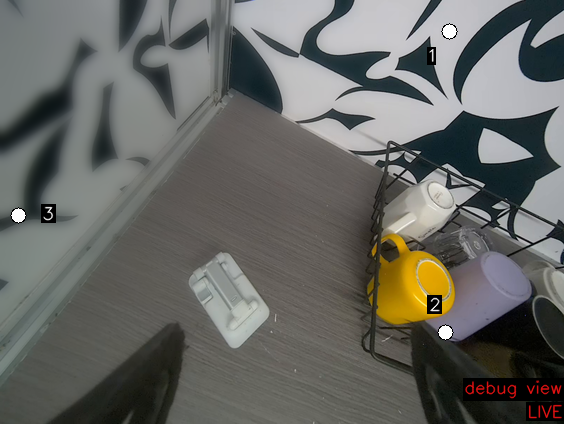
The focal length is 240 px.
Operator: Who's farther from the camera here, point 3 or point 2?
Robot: point 2
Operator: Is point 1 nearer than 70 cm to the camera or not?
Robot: Yes
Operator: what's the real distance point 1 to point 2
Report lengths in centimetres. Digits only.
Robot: 44.0
